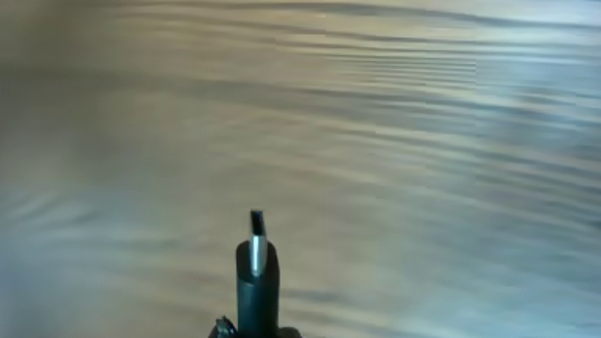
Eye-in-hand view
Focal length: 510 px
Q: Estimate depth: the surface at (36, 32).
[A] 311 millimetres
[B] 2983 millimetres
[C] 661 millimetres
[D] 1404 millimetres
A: A
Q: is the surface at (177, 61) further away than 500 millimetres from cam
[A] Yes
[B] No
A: B
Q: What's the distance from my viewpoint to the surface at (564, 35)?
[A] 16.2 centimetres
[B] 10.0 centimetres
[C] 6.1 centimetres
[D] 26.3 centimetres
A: A
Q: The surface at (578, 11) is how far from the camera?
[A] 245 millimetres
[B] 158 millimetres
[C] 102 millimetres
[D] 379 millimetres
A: B
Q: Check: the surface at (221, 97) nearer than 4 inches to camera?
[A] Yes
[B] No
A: B
